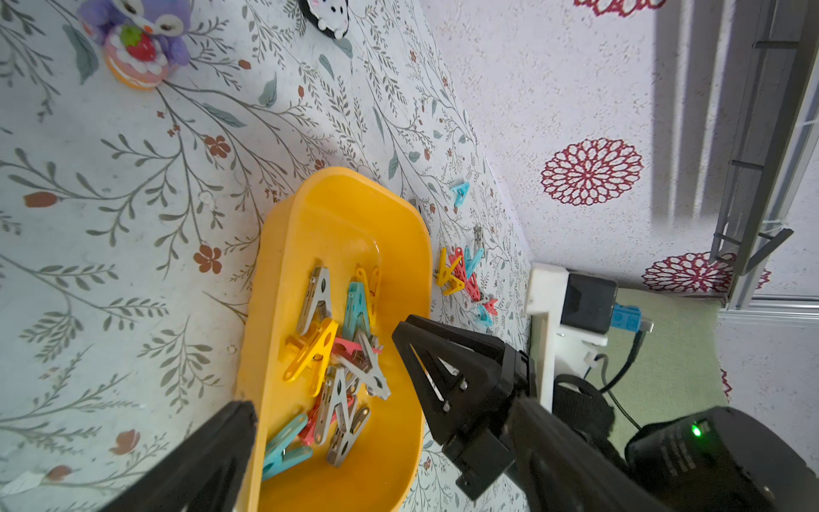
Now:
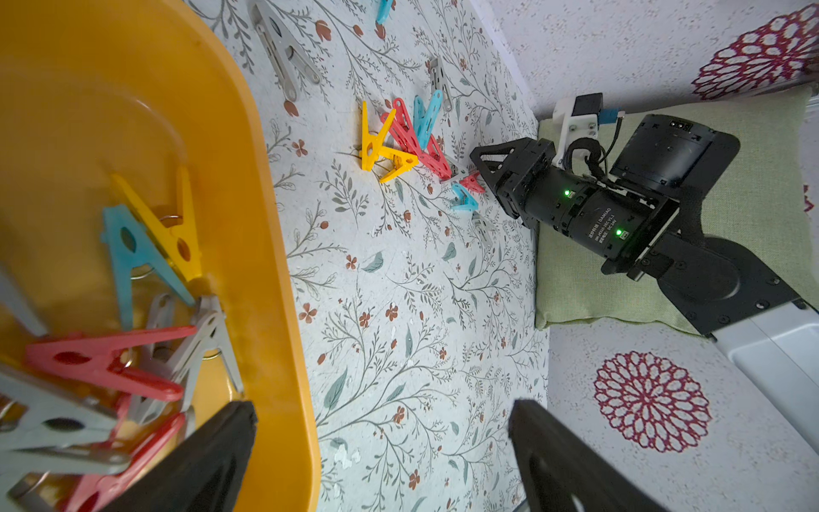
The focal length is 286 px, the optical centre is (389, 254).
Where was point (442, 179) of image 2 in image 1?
[473, 300]
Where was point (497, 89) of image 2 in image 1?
[509, 247]
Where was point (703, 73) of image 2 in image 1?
[648, 272]
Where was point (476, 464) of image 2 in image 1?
out of view
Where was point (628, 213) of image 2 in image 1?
moved
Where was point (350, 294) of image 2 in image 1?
hidden
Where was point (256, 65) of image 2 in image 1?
hidden
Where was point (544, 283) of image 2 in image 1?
hidden
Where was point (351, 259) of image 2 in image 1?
hidden
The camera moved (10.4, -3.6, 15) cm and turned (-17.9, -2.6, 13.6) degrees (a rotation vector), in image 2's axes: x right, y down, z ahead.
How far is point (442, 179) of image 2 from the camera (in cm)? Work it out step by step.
In image 1: (473, 300)
Lens distortion: small
Without the rotation = (473, 300) rotated by (17.9, 2.6, -13.6) degrees = (486, 187)
Disparity in x = 486 - 442 = 44 px
Pixels from centre = 486 - 389 = 97 px
Depth = (focal length × move right - pixels from centre × move ahead) / disparity = (286 × 10.4 - 97 × 15) / 44 = (2974.4 - 1455) / 44 = 1519.4 / 44 = 34.5 cm
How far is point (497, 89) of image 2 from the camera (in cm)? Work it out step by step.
In image 1: (509, 247)
Lens distortion: small, but non-square pixels can throw off triangulation
Depth by eye ≈ 48.1 cm
